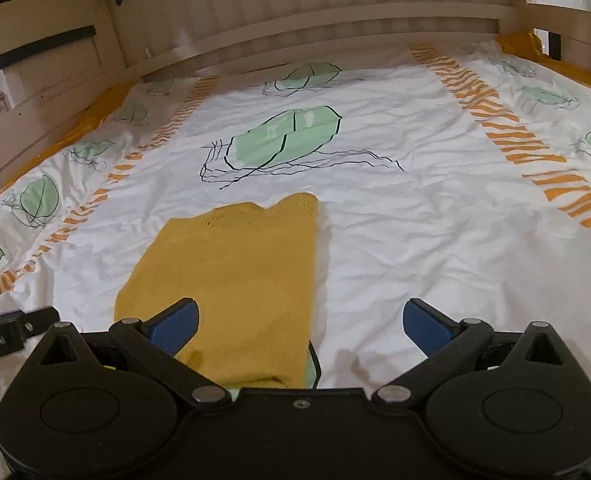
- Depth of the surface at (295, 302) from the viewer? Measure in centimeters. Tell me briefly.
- It's about 23.4 cm away.
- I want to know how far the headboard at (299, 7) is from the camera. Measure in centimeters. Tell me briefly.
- Estimated at 100.3 cm.
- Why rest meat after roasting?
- Resting lets the juices settle so the meat stays moist when cut.
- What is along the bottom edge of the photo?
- A black robotic gripper
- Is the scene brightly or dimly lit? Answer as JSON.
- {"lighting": "bright"}
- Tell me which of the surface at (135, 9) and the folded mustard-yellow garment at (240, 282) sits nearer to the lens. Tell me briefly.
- The nearer one is the folded mustard-yellow garment at (240, 282).
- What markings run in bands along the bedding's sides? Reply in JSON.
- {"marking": "stripes", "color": "orange"}
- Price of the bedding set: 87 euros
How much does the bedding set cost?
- The bedding set costs 87 euros.
